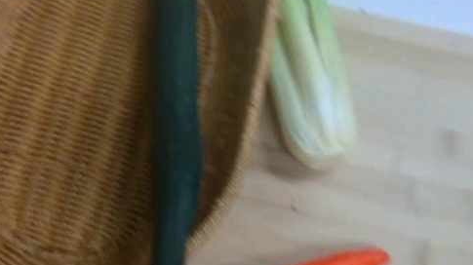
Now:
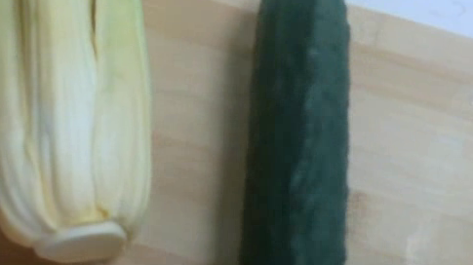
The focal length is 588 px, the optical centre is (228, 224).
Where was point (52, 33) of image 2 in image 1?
[308, 63]
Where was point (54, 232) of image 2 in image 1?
[323, 152]
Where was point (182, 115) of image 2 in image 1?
[357, 96]
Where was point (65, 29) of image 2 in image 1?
[313, 60]
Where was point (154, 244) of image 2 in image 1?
[351, 160]
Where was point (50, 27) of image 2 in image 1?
[307, 60]
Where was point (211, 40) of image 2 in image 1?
[368, 56]
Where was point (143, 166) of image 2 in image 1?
[353, 121]
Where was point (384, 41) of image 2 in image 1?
[460, 50]
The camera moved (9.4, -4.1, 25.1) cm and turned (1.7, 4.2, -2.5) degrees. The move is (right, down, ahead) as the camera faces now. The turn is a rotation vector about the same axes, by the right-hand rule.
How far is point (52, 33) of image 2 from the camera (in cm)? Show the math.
Match in image 1: (308, 63)
Lens distortion: small
Corrected for the turn = (308, 63) rotated by (-1.7, -4.2, 2.5) degrees = (270, 85)
Shift in x = 270 - 52 = 218 px
Pixels from centre = 270 - 228 = 42 px
Depth = (focal length · move right - pixels from centre · move ahead) / shift = (588 · 9.4 - 42 · 25.1) / 218 = (5527.2 - 1054.2) / 218 = 4473 / 218 = 20.5 cm
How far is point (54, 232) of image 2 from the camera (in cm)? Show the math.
Match in image 1: (323, 152)
Lens distortion: small
Corrected for the turn = (323, 152) rotated by (-1.7, -4.2, 2.5) degrees = (282, 173)
Shift in x = 282 - 54 = 228 px
Pixels from centre = 282 - 228 = 54 px
Depth = (focal length · move right - pixels from centre · move ahead) / shift = (588 · 9.4 - 54 · 25.1) / 228 = (5527.2 - 1355.4) / 228 = 4171.8 / 228 = 18.3 cm
